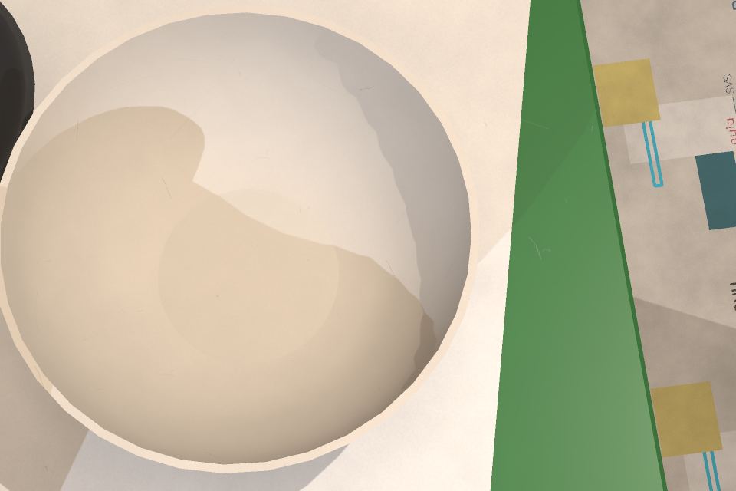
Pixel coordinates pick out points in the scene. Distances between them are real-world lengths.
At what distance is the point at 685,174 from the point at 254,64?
965mm

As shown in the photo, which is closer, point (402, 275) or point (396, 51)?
point (402, 275)

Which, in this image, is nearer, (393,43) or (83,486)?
(83,486)

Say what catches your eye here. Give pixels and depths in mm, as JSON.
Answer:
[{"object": "bowl", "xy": [236, 238], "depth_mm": 702}]

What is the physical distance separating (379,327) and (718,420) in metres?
0.909

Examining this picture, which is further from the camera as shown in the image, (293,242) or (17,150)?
(293,242)

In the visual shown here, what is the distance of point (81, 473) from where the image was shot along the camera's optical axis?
26.80 inches

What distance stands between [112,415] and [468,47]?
210 millimetres

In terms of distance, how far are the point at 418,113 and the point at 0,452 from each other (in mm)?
203

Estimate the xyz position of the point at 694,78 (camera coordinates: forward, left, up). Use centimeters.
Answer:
(162.2, -29.3, 15.0)

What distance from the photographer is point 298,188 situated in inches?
27.81

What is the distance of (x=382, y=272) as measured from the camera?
27.19 inches

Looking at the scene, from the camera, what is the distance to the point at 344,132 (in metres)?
0.695

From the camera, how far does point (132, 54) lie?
0.669 m

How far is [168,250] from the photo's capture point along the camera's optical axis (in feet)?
2.300

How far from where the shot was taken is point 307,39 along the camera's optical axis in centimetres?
67.2

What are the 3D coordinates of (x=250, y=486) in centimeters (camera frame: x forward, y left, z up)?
(67.9, 4.4, -9.1)

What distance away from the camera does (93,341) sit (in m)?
0.673
